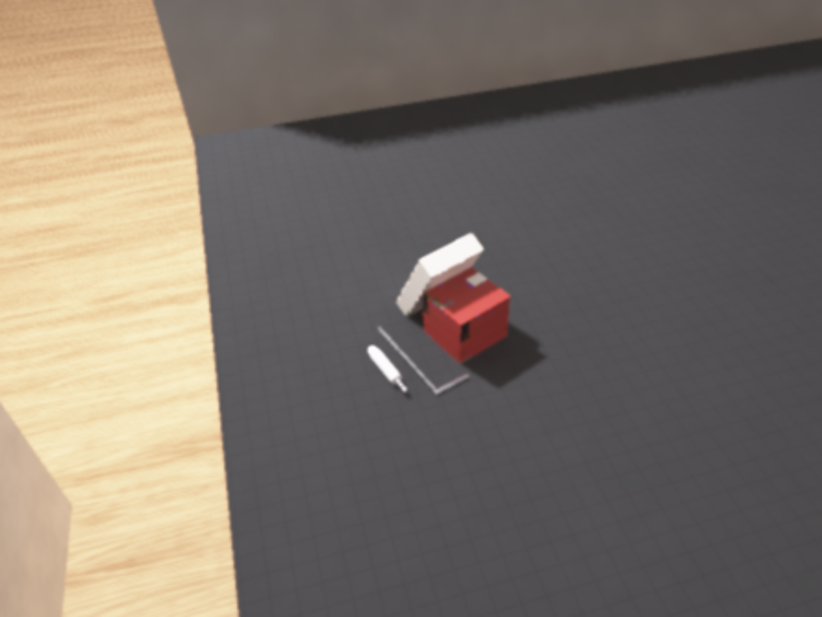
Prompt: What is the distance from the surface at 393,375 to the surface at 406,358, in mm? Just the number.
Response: 25

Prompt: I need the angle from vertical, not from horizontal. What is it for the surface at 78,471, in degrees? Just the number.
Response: 90

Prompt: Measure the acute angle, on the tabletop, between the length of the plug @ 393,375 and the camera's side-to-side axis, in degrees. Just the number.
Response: 58

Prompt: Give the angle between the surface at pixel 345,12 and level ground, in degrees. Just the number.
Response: 90

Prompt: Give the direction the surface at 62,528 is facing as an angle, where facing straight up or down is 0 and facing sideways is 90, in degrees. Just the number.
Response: 88

